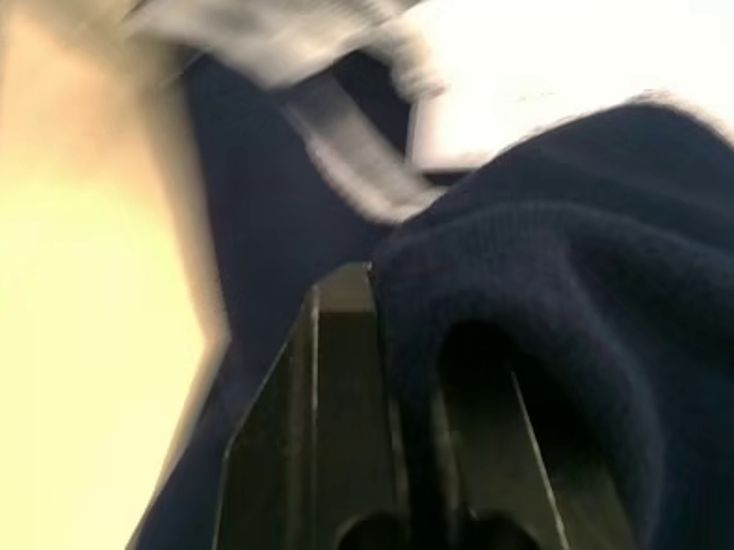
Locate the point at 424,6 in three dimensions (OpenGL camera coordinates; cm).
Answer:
(1.9, 8.9, -23.8)

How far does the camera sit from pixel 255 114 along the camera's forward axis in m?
0.243

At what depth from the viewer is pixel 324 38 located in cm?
25.4

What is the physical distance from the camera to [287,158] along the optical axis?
0.230 m

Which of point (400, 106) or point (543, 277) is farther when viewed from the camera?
point (400, 106)

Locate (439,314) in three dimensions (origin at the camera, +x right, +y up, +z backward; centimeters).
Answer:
(0.7, -0.4, -6.9)

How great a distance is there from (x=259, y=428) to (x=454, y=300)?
2.1cm

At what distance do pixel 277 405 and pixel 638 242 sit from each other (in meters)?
0.041

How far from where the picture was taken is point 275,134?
236mm

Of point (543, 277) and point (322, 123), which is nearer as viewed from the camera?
point (543, 277)

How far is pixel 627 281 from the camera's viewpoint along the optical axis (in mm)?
78

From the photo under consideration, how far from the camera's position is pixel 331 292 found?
0.237 feet

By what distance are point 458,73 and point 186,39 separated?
0.367ft

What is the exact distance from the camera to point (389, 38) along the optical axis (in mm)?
241

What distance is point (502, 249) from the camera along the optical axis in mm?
73

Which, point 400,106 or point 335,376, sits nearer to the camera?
point 335,376

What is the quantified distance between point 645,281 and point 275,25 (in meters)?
0.217

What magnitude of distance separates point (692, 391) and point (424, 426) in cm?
3.1

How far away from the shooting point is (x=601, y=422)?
0.217 ft

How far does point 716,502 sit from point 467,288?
0.035 meters

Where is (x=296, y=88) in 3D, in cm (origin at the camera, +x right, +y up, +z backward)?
(-2.4, 6.4, -24.7)
